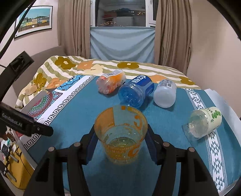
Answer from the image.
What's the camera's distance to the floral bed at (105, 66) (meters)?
1.013 meters
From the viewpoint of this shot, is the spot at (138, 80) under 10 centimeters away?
no
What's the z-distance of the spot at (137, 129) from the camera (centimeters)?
12.8 centimeters
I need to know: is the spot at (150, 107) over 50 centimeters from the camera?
no
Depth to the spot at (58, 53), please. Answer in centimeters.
114.8 centimeters
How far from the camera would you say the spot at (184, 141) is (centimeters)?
15.6 centimeters
